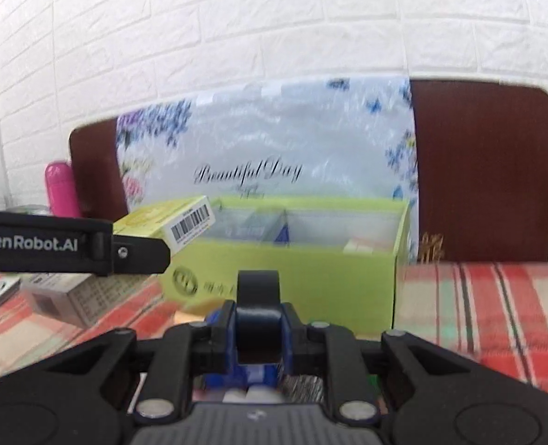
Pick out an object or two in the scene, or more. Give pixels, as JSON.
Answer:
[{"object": "white carton", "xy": [65, 296]}]

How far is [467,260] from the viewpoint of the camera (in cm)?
42.2

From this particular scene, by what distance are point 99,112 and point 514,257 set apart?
0.752 metres

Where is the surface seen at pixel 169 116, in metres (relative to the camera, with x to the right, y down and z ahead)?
(-0.165, -0.169, 0.515)

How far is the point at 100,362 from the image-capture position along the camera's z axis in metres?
0.068

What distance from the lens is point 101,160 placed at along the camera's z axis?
597 millimetres

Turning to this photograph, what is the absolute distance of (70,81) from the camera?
0.596 meters

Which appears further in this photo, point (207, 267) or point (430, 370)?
point (207, 267)

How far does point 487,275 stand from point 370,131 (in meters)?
0.236

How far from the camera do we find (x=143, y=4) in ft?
1.617

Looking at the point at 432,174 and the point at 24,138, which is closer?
the point at 432,174

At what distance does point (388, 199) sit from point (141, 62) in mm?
465

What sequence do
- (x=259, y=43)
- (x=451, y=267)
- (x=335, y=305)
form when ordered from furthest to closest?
(x=259, y=43), (x=451, y=267), (x=335, y=305)

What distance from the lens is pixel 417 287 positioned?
37.3cm

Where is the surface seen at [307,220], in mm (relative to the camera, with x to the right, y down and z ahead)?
(45, -3, 466)

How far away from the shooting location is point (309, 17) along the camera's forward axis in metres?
0.423

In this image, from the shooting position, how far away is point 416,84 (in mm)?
386

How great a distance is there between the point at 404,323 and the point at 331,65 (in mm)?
341
